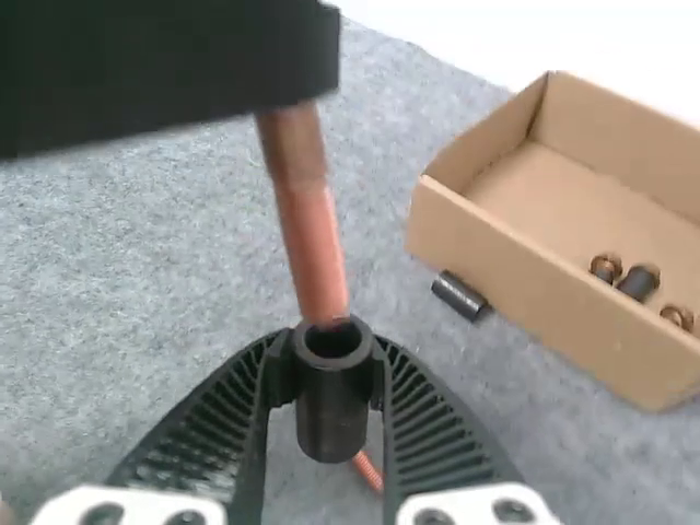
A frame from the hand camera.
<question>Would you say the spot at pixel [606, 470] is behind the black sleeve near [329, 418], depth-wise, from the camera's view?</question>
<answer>yes</answer>
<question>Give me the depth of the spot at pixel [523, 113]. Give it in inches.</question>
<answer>15.9 inches</answer>
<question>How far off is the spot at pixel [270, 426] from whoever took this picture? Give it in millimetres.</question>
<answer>271 millimetres</answer>
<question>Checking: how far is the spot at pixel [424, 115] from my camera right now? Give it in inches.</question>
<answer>18.0 inches</answer>
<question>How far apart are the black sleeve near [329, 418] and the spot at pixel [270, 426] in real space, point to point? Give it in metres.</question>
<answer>0.165 metres</answer>
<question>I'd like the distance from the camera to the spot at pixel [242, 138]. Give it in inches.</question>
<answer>16.5 inches</answer>
